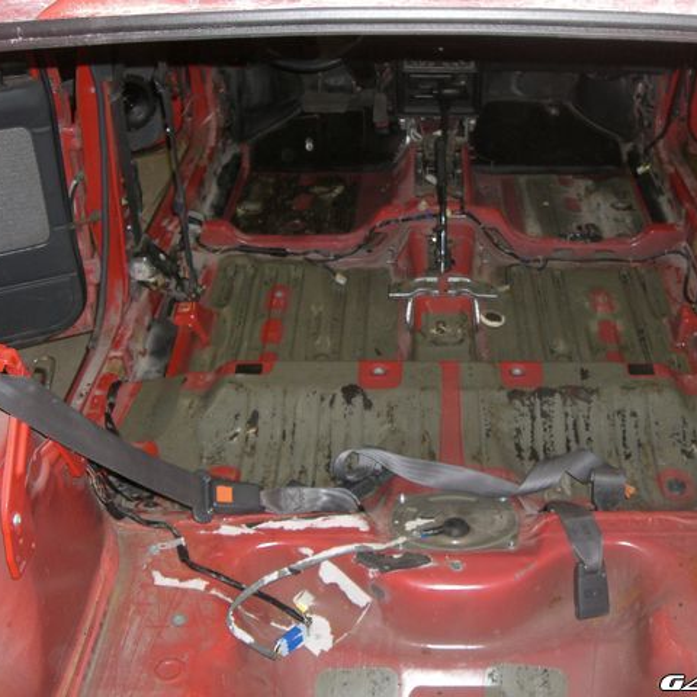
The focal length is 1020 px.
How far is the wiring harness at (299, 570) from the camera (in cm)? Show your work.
Edge pixels: (271, 659), (402, 536)
Physical span ≈ 24.4 cm
Span in the image = sqrt((402 - 271)^2 + (659 - 536)^2) = 180 px
Distance from the camera = focal length * physical span / span in the image = 1020 * 24.4 / 180 = 138.3 cm
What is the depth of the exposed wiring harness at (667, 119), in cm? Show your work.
Edge pixels: (687, 68), (649, 155)
Physical span ≈ 26.2 cm
Span in the image = sqrt((687 - 649)^2 + (155 - 68)^2) = 95 px
Distance from the camera = focal length * physical span / span in the image = 1020 * 26.2 / 95 = 281.3 cm
